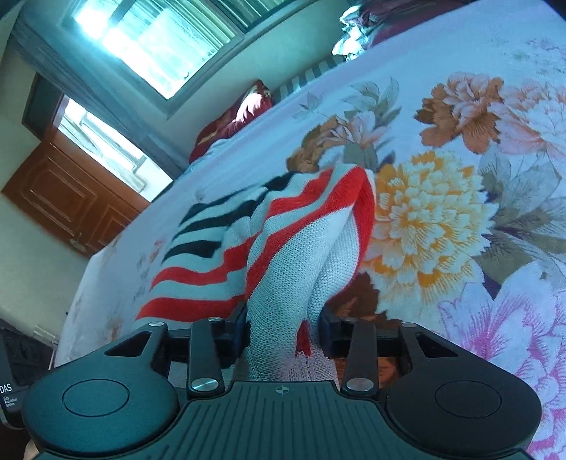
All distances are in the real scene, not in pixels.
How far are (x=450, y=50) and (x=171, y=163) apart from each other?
2088 millimetres

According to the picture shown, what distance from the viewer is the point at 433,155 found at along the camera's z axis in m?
0.168

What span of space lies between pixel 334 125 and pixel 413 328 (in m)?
0.261

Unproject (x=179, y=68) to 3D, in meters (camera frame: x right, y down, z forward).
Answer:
(-0.769, -1.338, 1.567)

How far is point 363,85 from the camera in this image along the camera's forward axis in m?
0.285

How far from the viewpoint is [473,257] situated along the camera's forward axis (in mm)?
117

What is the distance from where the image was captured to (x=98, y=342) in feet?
1.522

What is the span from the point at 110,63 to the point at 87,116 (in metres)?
2.646

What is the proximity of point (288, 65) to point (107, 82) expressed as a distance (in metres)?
1.402

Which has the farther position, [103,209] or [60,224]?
[103,209]

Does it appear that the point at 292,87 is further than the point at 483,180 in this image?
Yes

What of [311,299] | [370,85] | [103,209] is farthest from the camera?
[103,209]

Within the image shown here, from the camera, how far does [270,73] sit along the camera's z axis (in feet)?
4.976

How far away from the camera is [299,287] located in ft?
0.359

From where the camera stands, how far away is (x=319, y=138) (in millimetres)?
283

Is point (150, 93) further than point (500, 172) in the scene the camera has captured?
Yes

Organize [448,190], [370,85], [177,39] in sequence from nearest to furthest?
[448,190] → [370,85] → [177,39]

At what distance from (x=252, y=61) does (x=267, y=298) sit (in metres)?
1.850

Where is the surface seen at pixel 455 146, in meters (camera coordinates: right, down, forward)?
(0.131, -0.074, 0.156)

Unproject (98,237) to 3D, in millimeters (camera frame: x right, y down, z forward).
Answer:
(-1783, -75, 2140)

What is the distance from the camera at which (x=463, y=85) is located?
172 millimetres

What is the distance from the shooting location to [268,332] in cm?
10.7

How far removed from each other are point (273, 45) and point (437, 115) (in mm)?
1690
